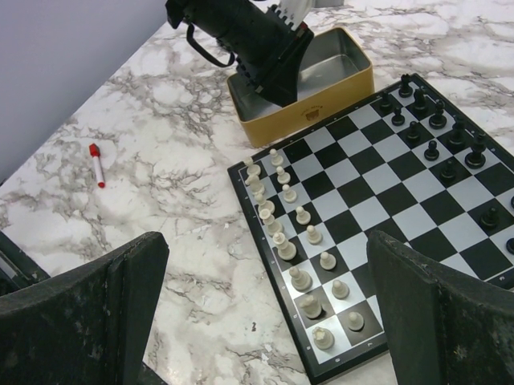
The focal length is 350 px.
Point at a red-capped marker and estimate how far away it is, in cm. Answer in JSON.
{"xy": [94, 150], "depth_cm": 59.4}
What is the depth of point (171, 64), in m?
0.691
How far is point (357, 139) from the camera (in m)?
0.429
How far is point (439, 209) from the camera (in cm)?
35.0
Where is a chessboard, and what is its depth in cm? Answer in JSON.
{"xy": [397, 170], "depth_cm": 38.9}
